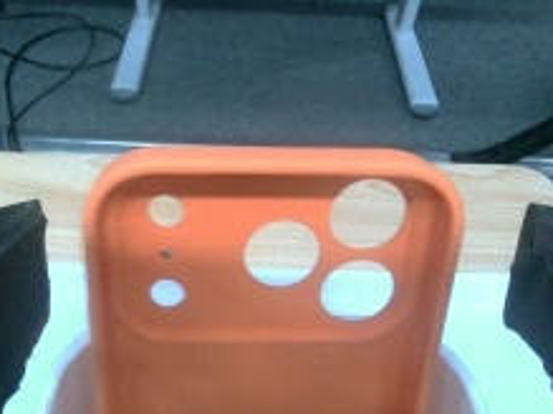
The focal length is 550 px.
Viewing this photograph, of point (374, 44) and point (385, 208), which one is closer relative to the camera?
point (385, 208)

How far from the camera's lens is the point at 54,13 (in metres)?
1.592

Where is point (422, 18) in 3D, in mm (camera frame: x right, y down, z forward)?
(455, -593, 1770)

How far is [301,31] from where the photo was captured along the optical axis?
1.661 metres

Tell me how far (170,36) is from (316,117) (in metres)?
0.521

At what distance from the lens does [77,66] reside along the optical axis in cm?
143.6

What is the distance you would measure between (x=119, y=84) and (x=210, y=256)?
1.349m

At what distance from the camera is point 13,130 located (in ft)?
4.129

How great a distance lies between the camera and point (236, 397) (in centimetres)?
10.2

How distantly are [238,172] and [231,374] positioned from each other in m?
0.038

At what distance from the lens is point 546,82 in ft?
5.273

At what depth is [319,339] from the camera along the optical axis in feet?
0.328

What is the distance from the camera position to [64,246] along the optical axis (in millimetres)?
283

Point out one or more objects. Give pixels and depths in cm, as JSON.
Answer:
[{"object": "orange phone case", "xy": [268, 326], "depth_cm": 9.8}]

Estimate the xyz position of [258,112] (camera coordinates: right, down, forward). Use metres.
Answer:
(-0.048, -0.241, 1.394)

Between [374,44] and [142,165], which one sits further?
[374,44]

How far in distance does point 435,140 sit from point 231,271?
137.4cm

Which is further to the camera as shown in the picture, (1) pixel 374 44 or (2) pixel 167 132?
(1) pixel 374 44
